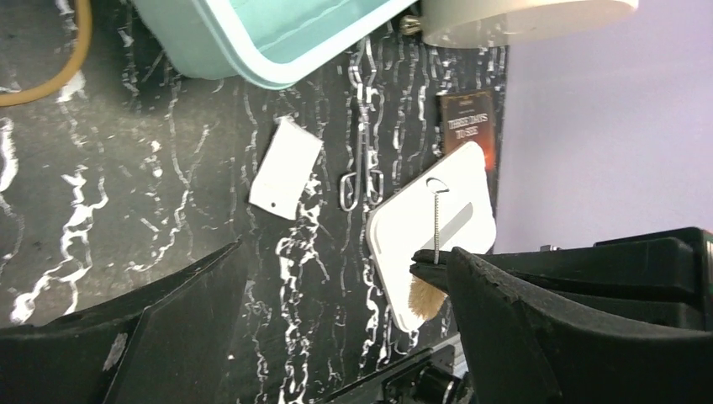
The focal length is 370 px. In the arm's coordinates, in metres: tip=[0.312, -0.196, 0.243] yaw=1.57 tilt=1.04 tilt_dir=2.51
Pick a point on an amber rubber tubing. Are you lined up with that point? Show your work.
Amber rubber tubing: at (25, 96)
Spot straight below the gripper: (159, 206)
Offset right in the image ≈ -0.082 m
Offset up in the image ≈ 0.080 m
Image right, in the arm's axes = (cos(yaw), sin(yaw)) = (cos(1.57), sin(1.57)) = (0.001, 1.000)
Image up, in the arm's axes = (-sin(yaw), cos(yaw)) = (-1.000, 0.001)
Move = offset right × image right + offset up × image up = -0.082 × (0.001, 1.000) + 0.080 × (-1.000, 0.001) = (-0.080, -0.082) m
Goal = tip + move = (0.312, -0.196) + (-0.080, -0.082) = (0.232, -0.278) m
Distance to move = √((-0.080)² + (-0.082)²) = 0.115 m
Lined up (within 0.02 m)? 0.115 ≥ 0.02, so no
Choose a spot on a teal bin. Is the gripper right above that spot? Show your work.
Teal bin: at (234, 37)
Spot straight below the gripper: (159, 206)
Offset right in the image ≈ -0.005 m (as if seen from straight overhead; perspective puts the point's pixel right of the landing spot)
Offset up in the image ≈ 0.101 m
Image right, in the arm's axes = (cos(yaw), sin(yaw)) = (cos(1.57), sin(1.57)) = (0.001, 1.000)
Image up, in the arm's axes = (-sin(yaw), cos(yaw)) = (-1.000, 0.001)
Move = offset right × image right + offset up × image up = -0.005 × (0.001, 1.000) + 0.101 × (-1.000, 0.001) = (-0.101, -0.005) m
Goal = tip + move = (0.312, -0.196) + (-0.101, -0.005) = (0.211, -0.201) m
Distance to move = √((-0.101)² + (-0.005)²) = 0.101 m
Lined up (within 0.02 m)? 0.101 ≥ 0.02, so no
